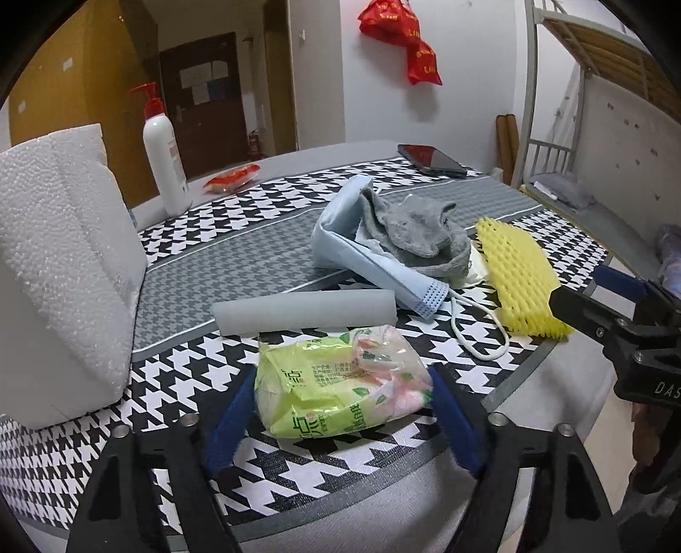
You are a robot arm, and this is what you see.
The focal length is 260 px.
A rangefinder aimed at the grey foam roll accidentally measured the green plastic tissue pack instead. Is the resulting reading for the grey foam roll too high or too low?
too low
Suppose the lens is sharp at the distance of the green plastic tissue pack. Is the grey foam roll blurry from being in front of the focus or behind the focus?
behind the focus
